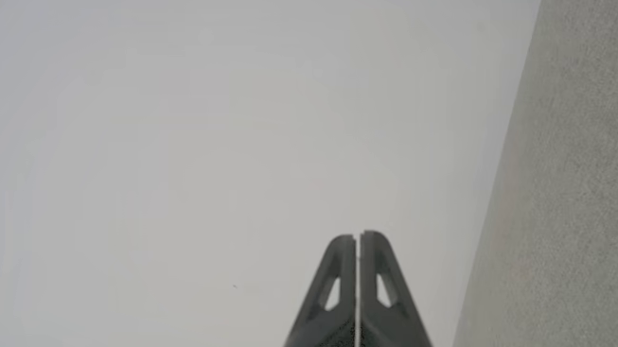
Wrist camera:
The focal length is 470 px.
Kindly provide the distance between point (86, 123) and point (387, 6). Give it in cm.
Close to 37.0 cm.
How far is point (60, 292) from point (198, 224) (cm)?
Close to 22.6 cm.
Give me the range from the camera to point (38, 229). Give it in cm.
It's 63.1 cm away.
